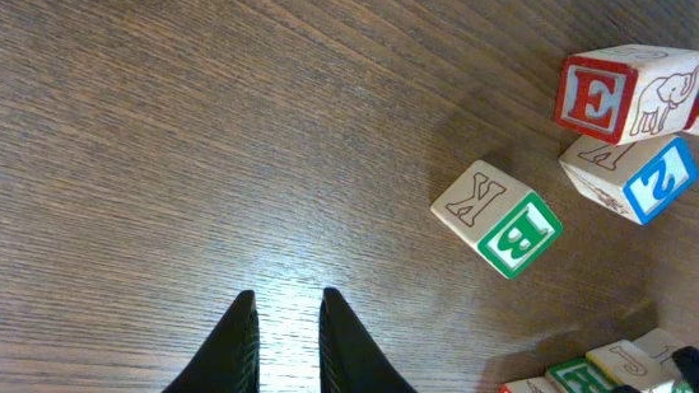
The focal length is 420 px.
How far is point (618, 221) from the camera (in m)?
0.217
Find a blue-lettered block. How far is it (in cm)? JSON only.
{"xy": [635, 176], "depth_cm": 15.9}
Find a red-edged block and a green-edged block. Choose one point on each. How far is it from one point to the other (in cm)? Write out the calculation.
Red-edged block: pixel (629, 83), depth ~ 14.2 cm
Green-edged block: pixel (576, 374), depth ~ 25.1 cm
Gap across the image ~ 16.7 cm
Depth gap = 25.1 - 14.2 = 10.9 cm
Total distance = sqrt(gap across the image**2 + depth gap**2) = sqrt(16.7**2 + 10.9**2) = 19.9 cm
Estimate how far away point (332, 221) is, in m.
0.168
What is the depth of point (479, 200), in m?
0.160
